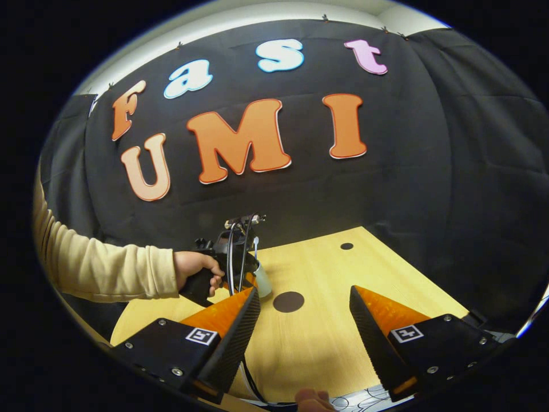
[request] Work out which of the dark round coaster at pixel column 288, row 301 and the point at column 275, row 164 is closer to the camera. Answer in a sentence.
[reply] The nearer to the camera, of the dark round coaster at pixel column 288, row 301 and the point at column 275, row 164, is the dark round coaster at pixel column 288, row 301.
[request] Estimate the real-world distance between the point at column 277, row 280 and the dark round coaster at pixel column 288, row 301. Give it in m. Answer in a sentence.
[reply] The actual distance between the point at column 277, row 280 and the dark round coaster at pixel column 288, row 301 is close to 0.11 metres.
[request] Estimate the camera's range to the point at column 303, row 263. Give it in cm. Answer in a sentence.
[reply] The z-distance from the camera to the point at column 303, row 263 is 57 centimetres.
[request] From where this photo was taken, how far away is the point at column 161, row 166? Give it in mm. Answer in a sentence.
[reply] The distance from the camera to the point at column 161, row 166 is 676 millimetres.
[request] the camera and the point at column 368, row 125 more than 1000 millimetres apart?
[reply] nope
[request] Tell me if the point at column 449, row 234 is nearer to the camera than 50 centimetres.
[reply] nope
